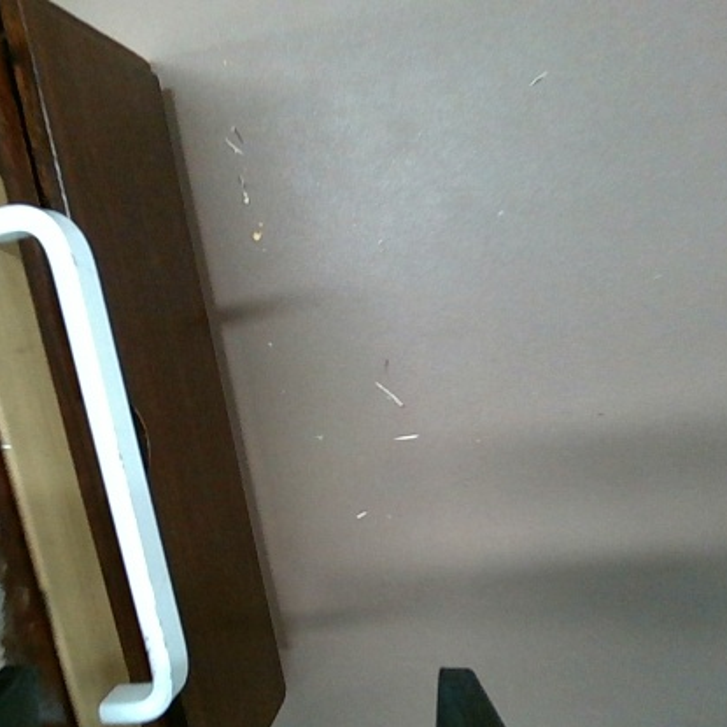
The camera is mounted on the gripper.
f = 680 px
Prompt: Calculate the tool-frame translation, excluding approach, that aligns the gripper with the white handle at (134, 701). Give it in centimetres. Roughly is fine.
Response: left 4 / down 3

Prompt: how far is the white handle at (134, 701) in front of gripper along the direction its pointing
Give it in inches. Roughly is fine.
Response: 2

